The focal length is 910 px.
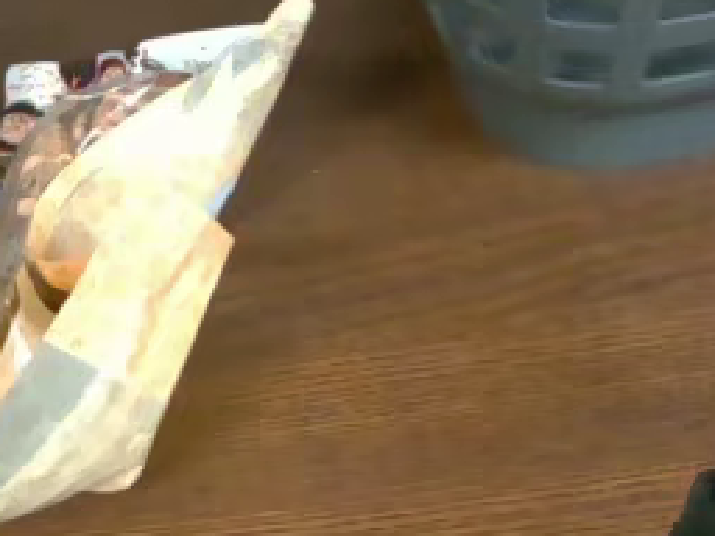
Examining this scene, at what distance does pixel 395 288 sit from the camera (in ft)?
0.937

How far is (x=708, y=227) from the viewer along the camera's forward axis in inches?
11.52

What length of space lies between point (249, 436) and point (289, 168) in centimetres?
10.7

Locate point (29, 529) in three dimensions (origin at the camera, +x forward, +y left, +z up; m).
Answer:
(0.240, 0.089, -0.071)

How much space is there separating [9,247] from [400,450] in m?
0.125

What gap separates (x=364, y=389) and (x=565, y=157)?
10.4 cm

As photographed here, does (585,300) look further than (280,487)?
Yes

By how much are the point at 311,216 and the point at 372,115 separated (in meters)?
0.054

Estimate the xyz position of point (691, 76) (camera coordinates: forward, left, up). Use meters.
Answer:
(0.261, -0.090, 0.053)

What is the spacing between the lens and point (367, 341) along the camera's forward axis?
273mm

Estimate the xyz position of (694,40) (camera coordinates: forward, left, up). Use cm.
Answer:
(24.5, -8.5, 5.9)

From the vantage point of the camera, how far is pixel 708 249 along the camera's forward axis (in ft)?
0.942

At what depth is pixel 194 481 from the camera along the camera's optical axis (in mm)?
247

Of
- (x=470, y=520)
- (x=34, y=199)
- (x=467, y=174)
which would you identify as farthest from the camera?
(x=467, y=174)

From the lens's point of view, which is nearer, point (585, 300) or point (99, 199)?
point (99, 199)

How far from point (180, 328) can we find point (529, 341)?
4.08 inches

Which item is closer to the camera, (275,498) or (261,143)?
(275,498)

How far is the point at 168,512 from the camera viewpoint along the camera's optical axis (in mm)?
242

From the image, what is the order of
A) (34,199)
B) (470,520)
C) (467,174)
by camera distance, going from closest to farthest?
(470,520)
(34,199)
(467,174)

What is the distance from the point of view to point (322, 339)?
275 millimetres

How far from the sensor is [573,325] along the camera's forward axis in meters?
0.272

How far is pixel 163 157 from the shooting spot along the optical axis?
25.9 cm

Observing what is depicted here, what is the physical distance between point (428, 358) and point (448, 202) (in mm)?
62
